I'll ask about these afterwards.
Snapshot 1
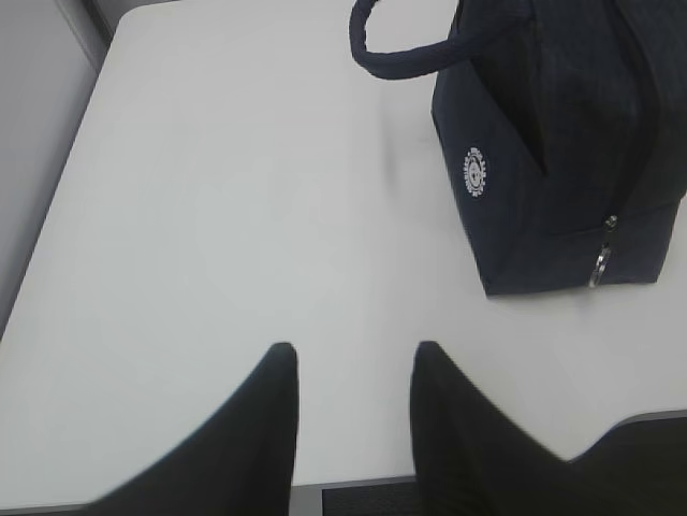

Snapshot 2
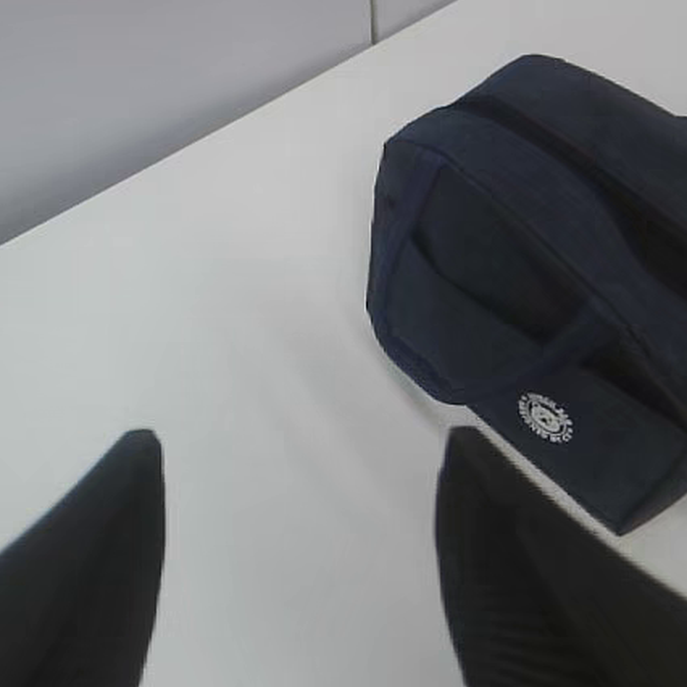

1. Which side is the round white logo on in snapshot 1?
right
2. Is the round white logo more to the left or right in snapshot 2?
right
